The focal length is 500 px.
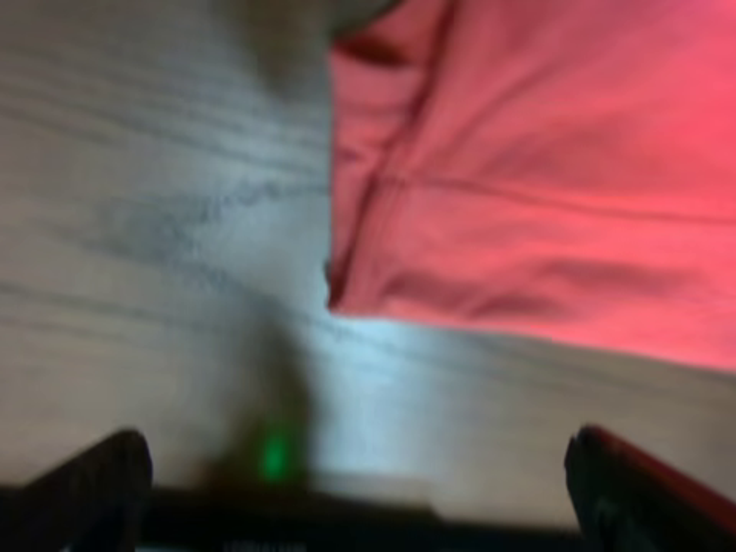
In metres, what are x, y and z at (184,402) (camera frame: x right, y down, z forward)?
(-0.088, 0.061, 0.237)

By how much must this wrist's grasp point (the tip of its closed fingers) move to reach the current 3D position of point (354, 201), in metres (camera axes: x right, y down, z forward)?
(-0.002, -0.061, 0.088)

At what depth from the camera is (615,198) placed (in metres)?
0.184

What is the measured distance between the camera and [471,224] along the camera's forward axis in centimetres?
19.0

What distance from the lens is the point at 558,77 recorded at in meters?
0.158

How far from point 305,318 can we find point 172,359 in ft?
0.214

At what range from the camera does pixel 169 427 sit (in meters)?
0.245

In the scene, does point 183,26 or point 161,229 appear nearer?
point 183,26

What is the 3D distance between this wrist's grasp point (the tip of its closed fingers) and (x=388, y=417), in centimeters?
15.9

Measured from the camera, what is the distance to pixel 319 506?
0.933ft

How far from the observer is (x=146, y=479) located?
0.095 metres

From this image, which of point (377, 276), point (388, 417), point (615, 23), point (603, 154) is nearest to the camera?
point (615, 23)

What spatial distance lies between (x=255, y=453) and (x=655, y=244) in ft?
0.691

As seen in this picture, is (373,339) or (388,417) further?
(388,417)

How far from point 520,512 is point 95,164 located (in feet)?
0.943

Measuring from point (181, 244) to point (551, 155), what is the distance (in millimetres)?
142

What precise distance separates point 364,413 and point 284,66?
163 millimetres

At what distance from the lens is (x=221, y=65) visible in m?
0.161

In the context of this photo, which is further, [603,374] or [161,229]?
[603,374]

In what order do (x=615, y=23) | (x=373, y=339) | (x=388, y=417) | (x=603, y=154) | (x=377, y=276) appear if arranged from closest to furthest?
(x=615, y=23)
(x=603, y=154)
(x=377, y=276)
(x=373, y=339)
(x=388, y=417)

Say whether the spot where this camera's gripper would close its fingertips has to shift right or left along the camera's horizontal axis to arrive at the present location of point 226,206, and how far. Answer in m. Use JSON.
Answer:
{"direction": "left", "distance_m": 0.051}

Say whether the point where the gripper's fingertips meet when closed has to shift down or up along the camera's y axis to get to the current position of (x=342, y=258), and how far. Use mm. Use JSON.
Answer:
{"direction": "up", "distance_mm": 41}

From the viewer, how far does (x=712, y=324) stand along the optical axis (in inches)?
8.60

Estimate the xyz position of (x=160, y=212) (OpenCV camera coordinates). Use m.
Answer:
(-0.079, -0.024, 0.187)

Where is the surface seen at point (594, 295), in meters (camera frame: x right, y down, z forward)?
(0.093, 0.008, 0.207)

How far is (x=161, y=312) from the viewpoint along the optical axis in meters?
0.210

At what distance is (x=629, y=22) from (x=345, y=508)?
0.267m
